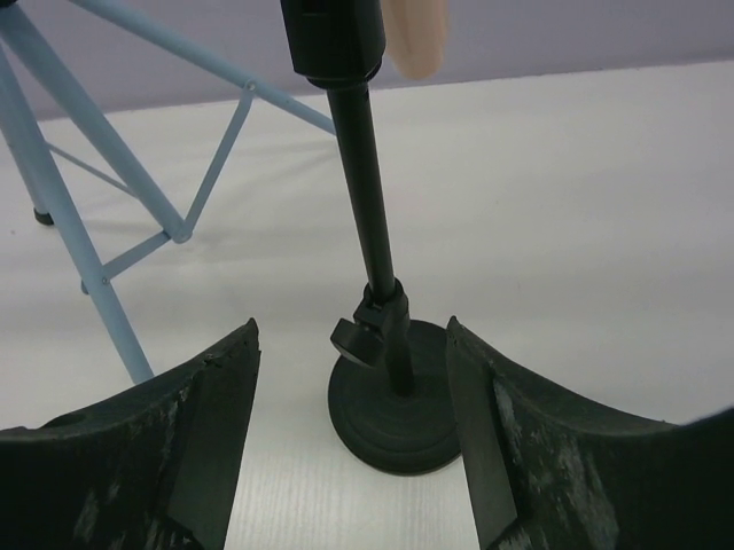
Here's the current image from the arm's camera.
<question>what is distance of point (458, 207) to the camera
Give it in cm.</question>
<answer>42.5</answer>
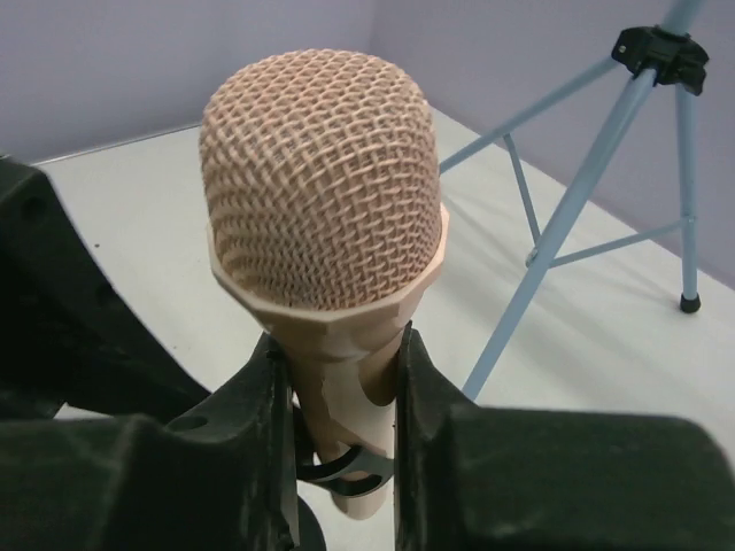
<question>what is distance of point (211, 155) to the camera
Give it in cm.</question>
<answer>8.0</answer>
